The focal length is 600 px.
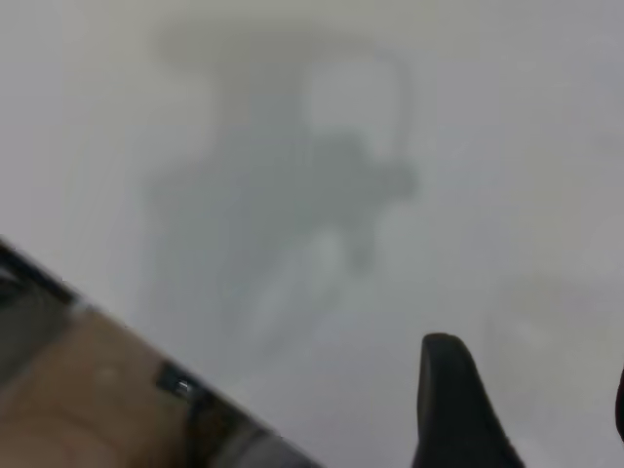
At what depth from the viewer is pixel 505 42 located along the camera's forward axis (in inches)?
14.34

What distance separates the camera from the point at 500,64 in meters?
0.366

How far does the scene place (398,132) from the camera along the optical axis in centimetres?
36.7

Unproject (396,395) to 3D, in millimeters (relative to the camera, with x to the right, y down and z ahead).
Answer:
(51, 101, 390)

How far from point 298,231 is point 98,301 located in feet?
0.427

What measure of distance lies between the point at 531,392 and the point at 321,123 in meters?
0.223

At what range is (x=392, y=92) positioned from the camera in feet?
1.193

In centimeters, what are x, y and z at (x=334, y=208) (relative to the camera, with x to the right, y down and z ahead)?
(1.0, -2.0, 37.0)

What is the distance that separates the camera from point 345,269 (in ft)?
1.233

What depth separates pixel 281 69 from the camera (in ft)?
1.175

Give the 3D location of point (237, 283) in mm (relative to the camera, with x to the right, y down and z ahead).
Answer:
(-51, 27, 373)

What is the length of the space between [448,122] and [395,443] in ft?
0.689

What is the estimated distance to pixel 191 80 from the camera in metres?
0.356

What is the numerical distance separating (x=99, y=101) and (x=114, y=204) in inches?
2.39

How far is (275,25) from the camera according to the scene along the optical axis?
0.355 meters

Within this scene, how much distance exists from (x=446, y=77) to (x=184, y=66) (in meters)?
0.157

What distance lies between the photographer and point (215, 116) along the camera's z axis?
0.359 metres
